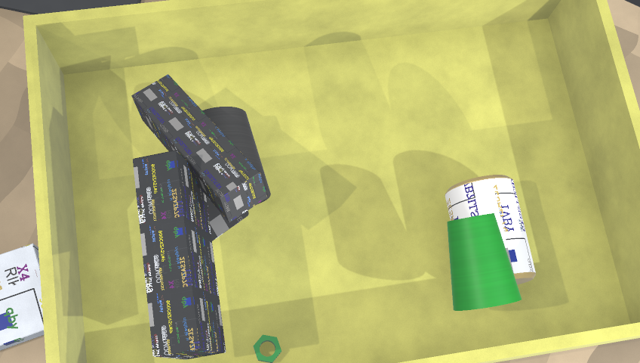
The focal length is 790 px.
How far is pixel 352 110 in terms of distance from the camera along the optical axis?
902 mm

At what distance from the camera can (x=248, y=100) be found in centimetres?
89.5

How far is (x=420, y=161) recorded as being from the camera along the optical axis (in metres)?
0.890

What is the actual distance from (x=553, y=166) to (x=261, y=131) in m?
0.337

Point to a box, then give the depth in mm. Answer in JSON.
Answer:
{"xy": [201, 147], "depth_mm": 735}

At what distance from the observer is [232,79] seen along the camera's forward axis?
90.1cm

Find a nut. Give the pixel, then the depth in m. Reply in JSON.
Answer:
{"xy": [272, 340], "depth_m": 0.807}

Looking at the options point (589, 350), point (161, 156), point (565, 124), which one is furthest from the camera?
point (565, 124)

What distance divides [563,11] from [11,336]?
0.698 metres

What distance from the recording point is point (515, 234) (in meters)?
0.799

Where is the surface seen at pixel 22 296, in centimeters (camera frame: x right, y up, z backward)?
(-30.0, -11.6, -79.1)

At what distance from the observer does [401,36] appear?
3.064 feet

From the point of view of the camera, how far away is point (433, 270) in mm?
855

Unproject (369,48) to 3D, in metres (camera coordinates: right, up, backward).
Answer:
(0.058, 0.157, -0.926)

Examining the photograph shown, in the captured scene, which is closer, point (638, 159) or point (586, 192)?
point (638, 159)

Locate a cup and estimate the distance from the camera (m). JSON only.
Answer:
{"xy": [479, 265], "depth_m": 0.734}

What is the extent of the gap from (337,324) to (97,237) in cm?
27.2

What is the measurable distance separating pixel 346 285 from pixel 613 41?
380 mm

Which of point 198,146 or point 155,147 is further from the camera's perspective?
point 155,147

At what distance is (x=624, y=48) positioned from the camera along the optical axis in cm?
95.6
